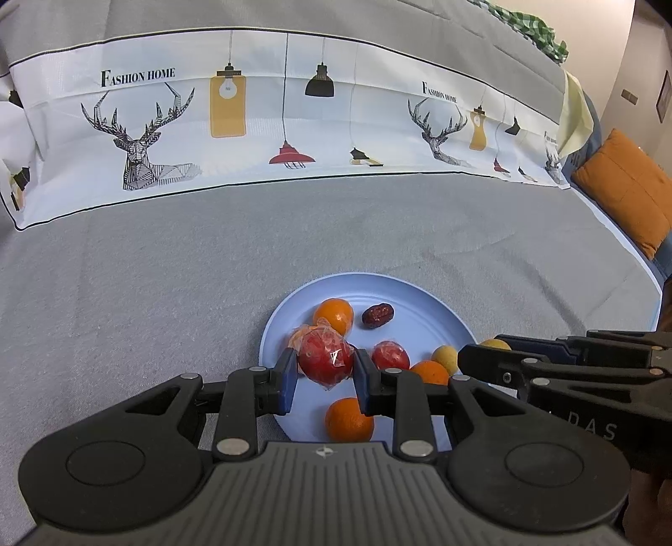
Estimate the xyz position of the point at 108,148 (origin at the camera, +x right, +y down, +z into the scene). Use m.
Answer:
(-0.350, -0.212, 0.377)

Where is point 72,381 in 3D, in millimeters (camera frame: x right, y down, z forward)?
(-214, 85, 186)

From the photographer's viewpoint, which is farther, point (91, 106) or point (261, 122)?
point (261, 122)

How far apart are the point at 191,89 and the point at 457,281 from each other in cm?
50.1

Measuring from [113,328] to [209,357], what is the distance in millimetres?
98

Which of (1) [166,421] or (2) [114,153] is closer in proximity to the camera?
(1) [166,421]

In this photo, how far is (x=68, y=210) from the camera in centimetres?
31.9

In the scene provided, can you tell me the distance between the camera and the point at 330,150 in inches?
21.45

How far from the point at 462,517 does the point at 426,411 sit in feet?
0.122

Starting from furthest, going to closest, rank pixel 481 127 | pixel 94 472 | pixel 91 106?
pixel 481 127
pixel 91 106
pixel 94 472

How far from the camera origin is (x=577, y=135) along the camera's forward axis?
2.763 feet

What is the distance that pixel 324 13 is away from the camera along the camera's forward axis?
413 millimetres

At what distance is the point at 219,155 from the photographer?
45.9 cm

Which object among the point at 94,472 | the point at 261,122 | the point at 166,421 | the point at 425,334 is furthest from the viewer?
the point at 261,122

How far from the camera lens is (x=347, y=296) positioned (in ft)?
1.004

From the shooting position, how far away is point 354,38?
1.509ft

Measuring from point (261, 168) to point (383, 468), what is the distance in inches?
19.02

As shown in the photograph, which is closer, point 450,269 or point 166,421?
point 166,421

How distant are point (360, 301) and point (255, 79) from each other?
0.420m

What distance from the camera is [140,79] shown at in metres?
0.358

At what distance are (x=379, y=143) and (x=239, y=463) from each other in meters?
0.641

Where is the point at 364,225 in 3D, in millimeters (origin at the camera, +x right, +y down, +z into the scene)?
(50, -74, 414)

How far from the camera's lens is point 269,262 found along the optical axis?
33.4cm
